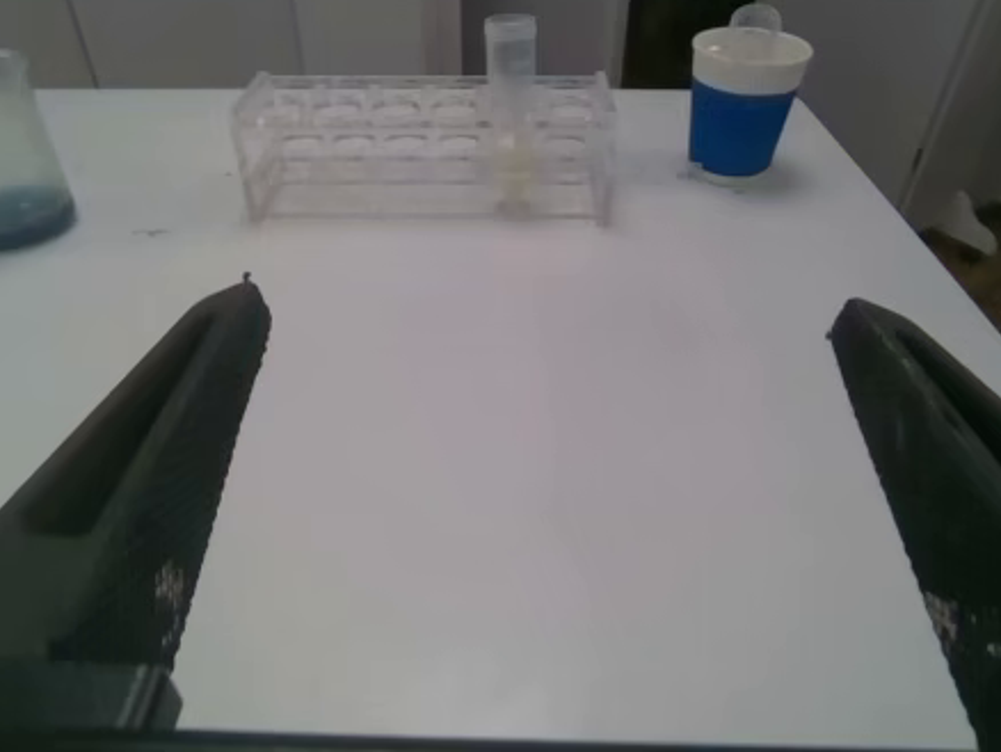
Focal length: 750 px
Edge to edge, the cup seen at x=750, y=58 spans 6.5 cm.
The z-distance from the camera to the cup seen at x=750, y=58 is 48.8 cm.
